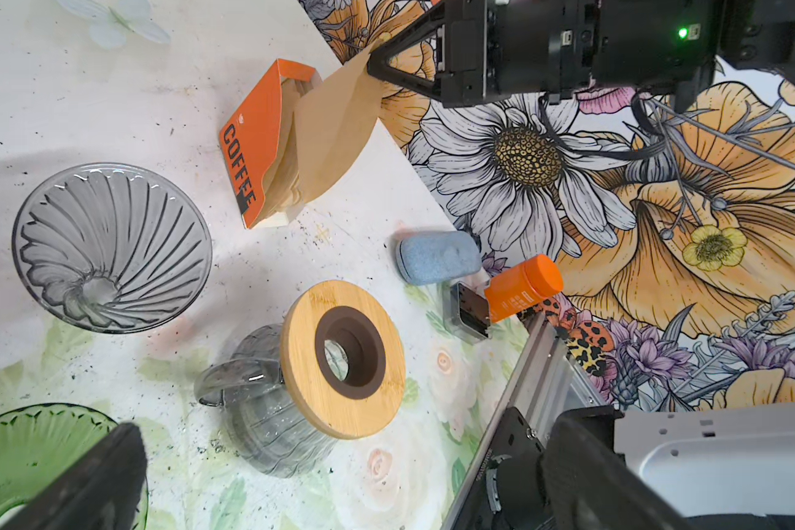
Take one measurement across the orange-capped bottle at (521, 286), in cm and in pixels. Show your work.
True size ≈ 9.8 cm
Endpoints: (488, 302), (559, 269)
Apparent size = √((559 − 488)² + (302 − 269)²) = 78 px
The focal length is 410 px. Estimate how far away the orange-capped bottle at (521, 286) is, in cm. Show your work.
Depth = focal length × true size ÷ apparent size = 410 × 9.8 ÷ 78 = 51.5 cm
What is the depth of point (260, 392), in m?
0.276
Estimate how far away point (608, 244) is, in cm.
60.6
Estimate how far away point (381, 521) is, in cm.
35.7
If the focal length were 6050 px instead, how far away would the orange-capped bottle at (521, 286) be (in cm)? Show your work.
Depth = focal length × true size ÷ apparent size = 6050 × 9.8 ÷ 78 = 760.1 cm
